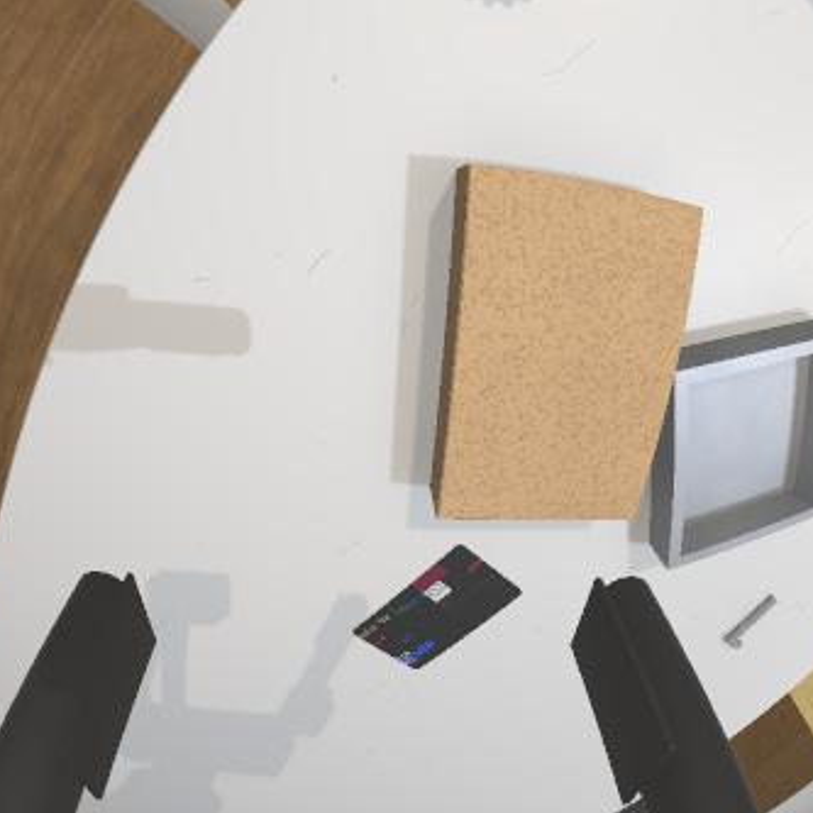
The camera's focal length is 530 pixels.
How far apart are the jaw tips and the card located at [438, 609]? ~7.9 in
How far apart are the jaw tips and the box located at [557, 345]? ~5.4 in
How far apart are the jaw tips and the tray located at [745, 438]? ~9.8 in
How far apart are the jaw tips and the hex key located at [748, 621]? ~13.9 in
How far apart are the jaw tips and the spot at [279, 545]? ~6.9 in
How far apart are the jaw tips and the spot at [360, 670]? ~9.4 in
